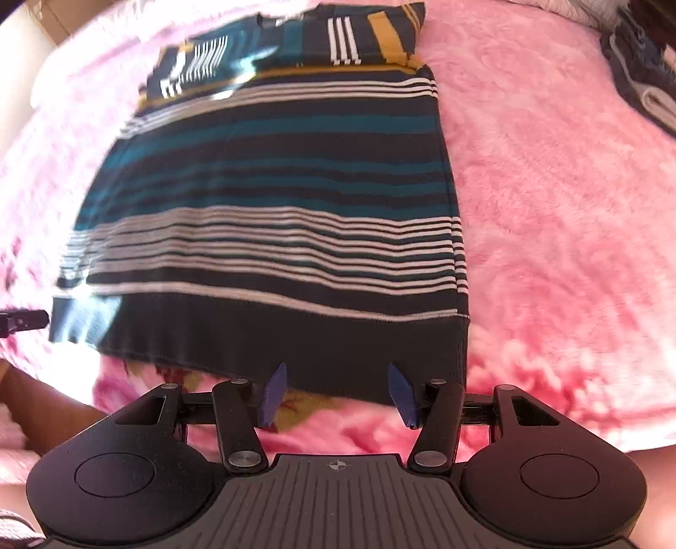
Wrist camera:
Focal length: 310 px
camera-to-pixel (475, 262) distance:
22.6 cm
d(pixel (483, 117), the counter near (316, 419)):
Not in frame
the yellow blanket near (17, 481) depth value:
Not visible
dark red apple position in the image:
No dark red apple in view
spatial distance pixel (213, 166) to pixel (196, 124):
9.7 cm
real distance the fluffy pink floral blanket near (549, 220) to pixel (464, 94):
18.3 cm
